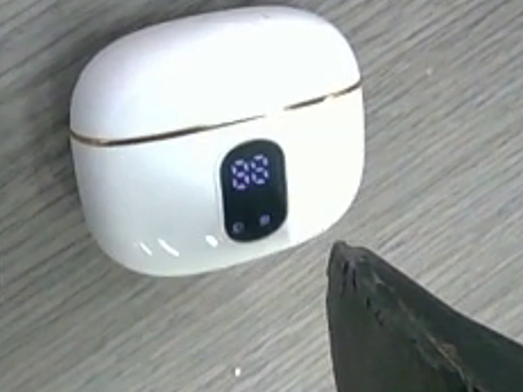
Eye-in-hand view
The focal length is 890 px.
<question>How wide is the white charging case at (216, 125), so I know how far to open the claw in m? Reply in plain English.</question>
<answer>It's about 0.052 metres across.</answer>
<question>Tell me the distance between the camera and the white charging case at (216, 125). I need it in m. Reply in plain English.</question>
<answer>Somewhere near 0.145 metres.</answer>
